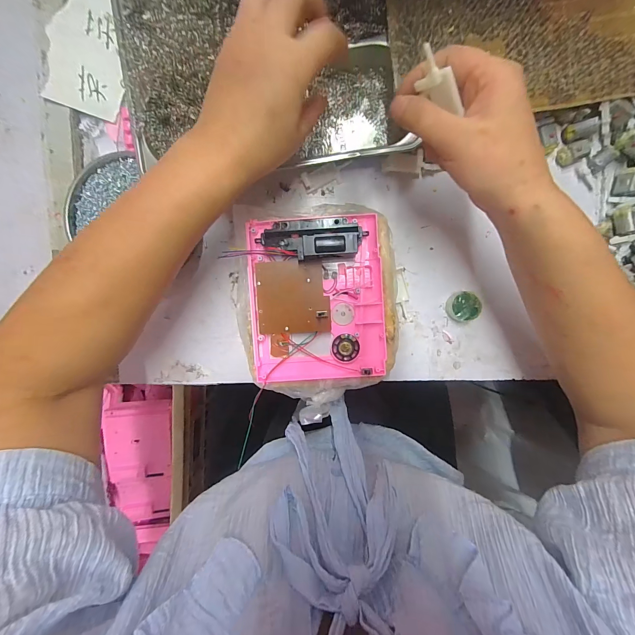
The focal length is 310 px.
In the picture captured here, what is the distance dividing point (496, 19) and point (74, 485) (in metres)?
0.509

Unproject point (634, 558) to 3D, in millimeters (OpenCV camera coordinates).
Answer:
(191, 145, 190)

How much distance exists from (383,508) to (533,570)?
0.094 meters

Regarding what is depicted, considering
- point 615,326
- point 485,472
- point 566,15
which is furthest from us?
point 485,472

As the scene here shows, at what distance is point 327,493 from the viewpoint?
0.877 feet

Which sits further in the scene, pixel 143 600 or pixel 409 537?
pixel 409 537

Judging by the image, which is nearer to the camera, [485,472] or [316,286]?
[316,286]

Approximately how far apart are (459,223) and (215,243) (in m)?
0.273

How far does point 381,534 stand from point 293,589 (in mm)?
65

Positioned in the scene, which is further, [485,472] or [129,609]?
[485,472]

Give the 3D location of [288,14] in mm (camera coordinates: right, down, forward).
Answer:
(-19, -201, 202)

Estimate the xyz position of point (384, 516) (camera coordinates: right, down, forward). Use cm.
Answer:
(4.6, 13.5, 21.7)

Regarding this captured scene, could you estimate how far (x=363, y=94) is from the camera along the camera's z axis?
32.5 centimetres

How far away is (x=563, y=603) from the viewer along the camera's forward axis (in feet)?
0.593

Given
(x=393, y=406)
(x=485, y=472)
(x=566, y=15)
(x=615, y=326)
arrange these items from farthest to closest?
(x=485, y=472)
(x=393, y=406)
(x=566, y=15)
(x=615, y=326)

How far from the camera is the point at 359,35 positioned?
29.6 cm

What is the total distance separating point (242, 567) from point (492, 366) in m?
0.311

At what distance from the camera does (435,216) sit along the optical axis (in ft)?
1.132

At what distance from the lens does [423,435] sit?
1.693 feet

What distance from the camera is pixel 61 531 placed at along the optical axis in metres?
0.168

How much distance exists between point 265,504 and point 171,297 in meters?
0.235

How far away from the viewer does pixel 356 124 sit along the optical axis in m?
0.332

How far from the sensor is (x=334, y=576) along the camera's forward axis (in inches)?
7.81
